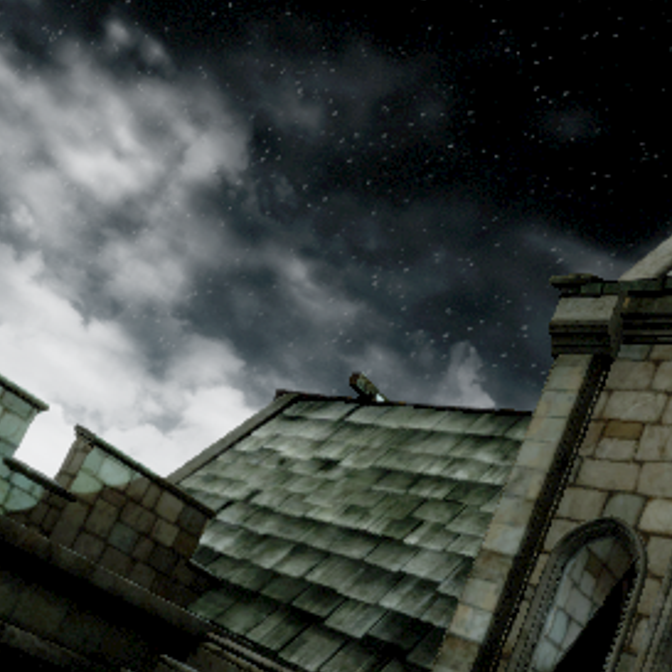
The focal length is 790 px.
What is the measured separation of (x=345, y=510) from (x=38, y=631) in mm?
7266

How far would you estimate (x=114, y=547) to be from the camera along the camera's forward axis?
10060 mm

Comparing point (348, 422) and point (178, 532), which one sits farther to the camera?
point (348, 422)

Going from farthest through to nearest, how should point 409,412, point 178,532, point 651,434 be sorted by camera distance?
point 409,412
point 178,532
point 651,434

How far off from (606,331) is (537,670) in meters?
3.52

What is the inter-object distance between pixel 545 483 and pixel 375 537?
12.9ft

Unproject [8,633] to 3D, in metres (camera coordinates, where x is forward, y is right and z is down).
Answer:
(5.26, -2.41, 2.21)

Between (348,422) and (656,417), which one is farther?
(348,422)

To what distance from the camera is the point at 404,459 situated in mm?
13389

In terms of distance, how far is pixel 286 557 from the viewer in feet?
37.7

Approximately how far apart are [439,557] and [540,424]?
116 inches

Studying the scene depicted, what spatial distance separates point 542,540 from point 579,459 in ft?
2.95

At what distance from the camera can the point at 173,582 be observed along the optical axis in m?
10.7

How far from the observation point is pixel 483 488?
466 inches

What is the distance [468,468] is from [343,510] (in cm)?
202

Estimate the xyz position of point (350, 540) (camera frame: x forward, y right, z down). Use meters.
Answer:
(11.47, 0.17, 3.08)

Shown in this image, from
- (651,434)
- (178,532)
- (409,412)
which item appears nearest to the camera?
(651,434)

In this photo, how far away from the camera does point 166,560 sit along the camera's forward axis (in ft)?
35.0

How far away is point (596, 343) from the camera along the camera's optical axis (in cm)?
860

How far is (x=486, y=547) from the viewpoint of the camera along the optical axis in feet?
26.0

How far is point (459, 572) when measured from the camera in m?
10.1

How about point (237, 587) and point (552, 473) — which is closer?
point (552, 473)

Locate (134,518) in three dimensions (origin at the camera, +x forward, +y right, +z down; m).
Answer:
(10.30, -2.79, 2.55)
